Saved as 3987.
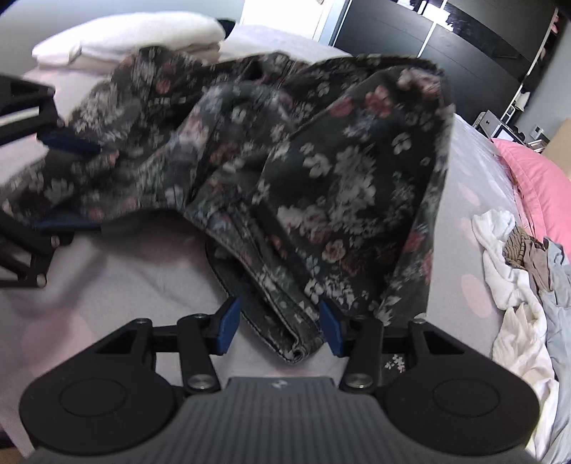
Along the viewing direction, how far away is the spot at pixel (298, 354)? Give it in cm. 16.4 centimeters
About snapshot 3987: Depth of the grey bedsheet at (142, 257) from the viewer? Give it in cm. 19.5 centimeters
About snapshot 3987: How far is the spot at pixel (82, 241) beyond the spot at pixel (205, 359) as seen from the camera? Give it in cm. 12.0 centimeters
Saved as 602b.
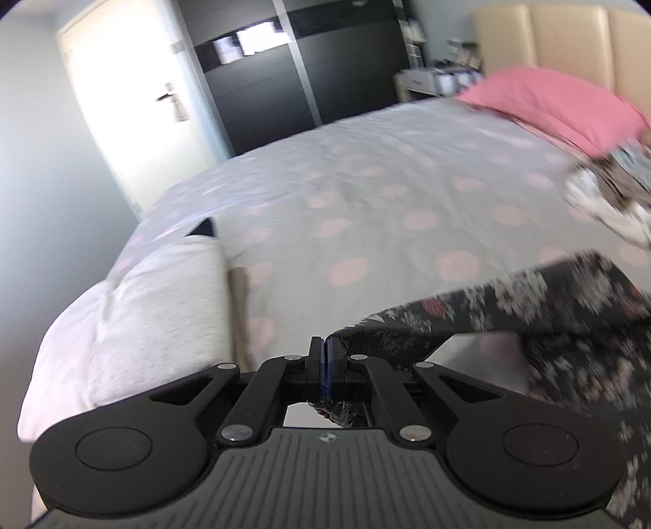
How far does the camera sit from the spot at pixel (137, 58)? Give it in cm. 149.4 centimeters
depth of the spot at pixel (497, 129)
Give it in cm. 82.5 centimeters
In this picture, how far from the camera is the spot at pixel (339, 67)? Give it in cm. 196.1 centimeters
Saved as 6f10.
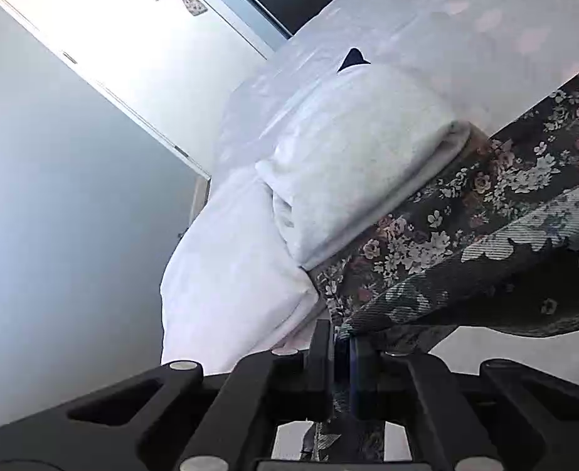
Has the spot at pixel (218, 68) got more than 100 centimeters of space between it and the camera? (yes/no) Yes
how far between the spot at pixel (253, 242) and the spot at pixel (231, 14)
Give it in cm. 211.7 centimeters
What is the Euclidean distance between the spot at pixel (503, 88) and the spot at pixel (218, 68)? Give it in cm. 219.2 centimeters
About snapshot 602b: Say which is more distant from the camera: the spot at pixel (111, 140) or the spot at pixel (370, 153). The spot at pixel (111, 140)
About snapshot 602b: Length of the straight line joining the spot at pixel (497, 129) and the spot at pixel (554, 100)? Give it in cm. 25.0 centimeters
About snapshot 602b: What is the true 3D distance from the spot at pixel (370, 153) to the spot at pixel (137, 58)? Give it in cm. 205.2 centimeters
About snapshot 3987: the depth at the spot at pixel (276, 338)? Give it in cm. 16.6 centimeters
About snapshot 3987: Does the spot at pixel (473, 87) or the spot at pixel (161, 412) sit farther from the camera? The spot at pixel (473, 87)
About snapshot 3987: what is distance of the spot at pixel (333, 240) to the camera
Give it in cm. 19.6 centimeters
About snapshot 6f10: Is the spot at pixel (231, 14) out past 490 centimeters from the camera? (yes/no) No
